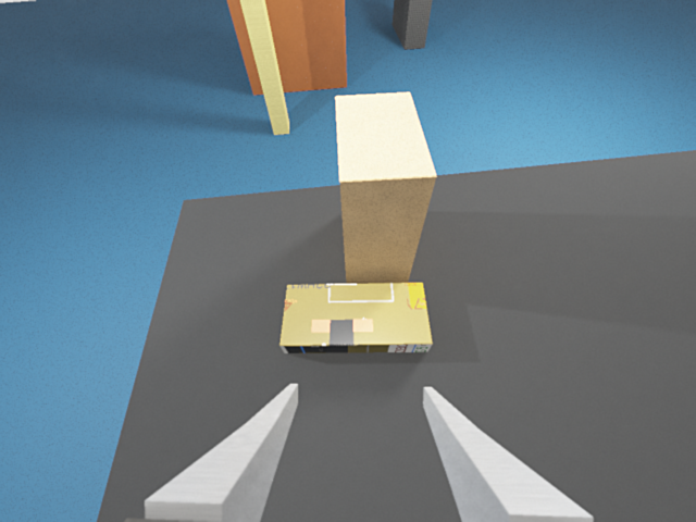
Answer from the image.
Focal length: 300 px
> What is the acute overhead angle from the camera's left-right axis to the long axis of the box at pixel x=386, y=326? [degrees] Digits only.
0
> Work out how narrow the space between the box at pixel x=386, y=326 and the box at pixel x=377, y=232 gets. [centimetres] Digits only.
0.9
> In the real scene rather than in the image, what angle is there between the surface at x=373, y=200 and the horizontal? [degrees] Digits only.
90
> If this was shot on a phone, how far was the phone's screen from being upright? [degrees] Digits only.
56
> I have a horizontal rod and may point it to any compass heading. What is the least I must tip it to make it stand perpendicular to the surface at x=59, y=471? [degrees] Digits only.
90
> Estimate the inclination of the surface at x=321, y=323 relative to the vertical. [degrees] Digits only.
90
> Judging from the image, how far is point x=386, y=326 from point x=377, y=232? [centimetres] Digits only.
9.8
